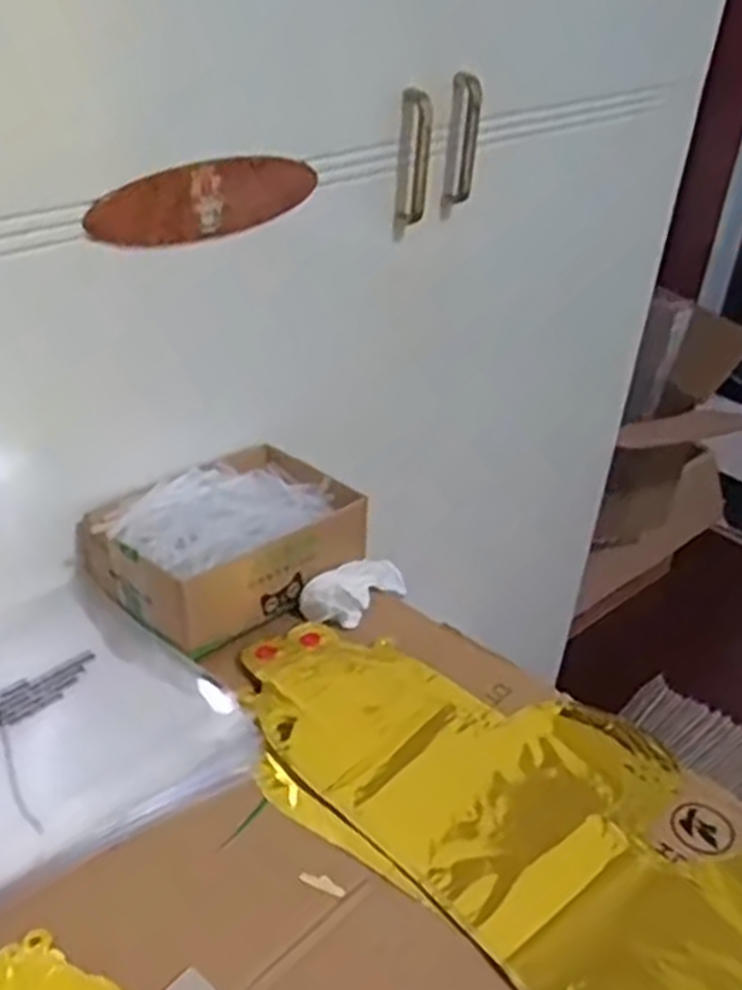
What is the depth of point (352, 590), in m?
0.709
